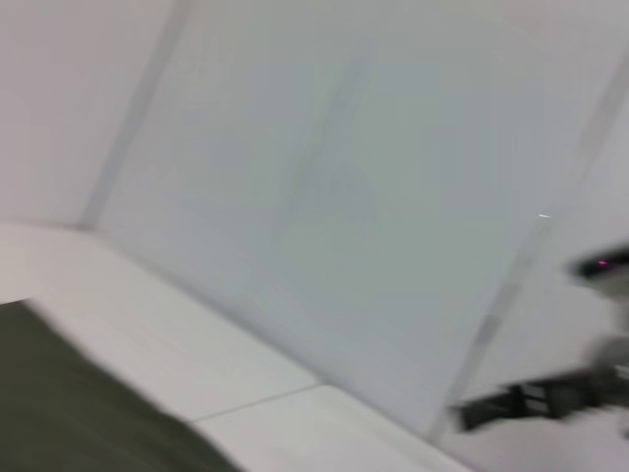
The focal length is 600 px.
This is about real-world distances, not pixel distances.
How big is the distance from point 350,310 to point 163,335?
0.281m

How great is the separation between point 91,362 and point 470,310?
48.8cm

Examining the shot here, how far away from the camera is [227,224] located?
3.305 feet

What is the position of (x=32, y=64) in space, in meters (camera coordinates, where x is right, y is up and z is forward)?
(-0.402, 0.256, 0.886)

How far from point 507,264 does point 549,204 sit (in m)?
0.095

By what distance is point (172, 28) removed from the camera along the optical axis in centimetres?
106.5

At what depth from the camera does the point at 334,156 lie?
36.70 inches

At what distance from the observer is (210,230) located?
102.0 cm

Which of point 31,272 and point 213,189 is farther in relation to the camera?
point 213,189

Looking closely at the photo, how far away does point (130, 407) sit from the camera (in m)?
0.563

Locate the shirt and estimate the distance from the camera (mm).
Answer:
(88, 413), 525 mm

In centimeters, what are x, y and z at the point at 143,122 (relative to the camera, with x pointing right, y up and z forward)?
(-30.1, 21.5, 110.6)

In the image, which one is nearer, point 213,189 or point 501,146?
point 501,146

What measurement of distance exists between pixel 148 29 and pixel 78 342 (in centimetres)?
60.1

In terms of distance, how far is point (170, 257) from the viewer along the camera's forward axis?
105.3 centimetres

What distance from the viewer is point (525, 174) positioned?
80.6 cm

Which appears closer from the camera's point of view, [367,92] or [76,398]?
[76,398]

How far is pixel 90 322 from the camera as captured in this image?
708 mm
